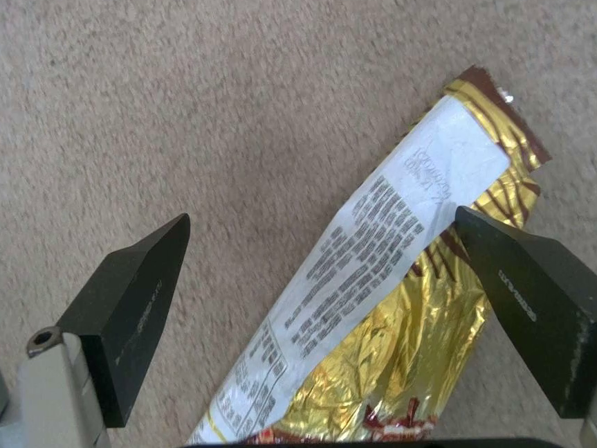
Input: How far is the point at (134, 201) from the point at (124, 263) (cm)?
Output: Roughly 8.8 cm.
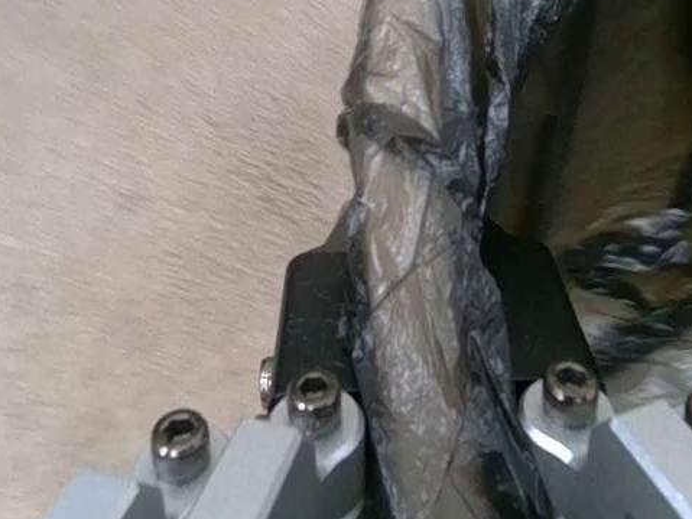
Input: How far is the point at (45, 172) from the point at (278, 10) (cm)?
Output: Roughly 15.8 cm.
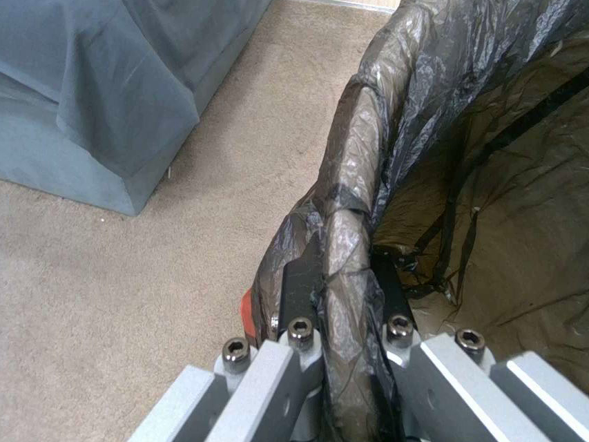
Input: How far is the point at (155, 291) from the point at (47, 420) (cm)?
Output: Roughly 18.2 cm.
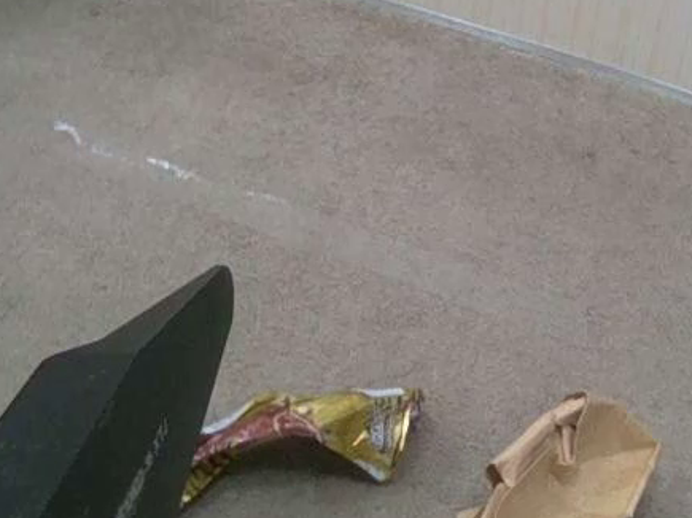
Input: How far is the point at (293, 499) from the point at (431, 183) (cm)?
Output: Roughly 35.4 cm.
